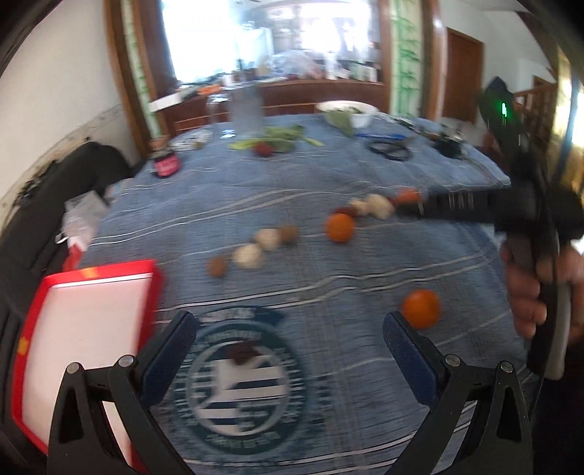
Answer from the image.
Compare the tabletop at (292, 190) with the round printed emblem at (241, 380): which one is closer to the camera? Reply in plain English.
The round printed emblem is nearer the lens.
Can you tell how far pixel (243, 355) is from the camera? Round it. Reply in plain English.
Looks like 17 cm.
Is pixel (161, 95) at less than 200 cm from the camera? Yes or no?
Yes
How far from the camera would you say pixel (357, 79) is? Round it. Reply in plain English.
That's 77 cm.
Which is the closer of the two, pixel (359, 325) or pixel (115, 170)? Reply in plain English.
Should be pixel (359, 325).
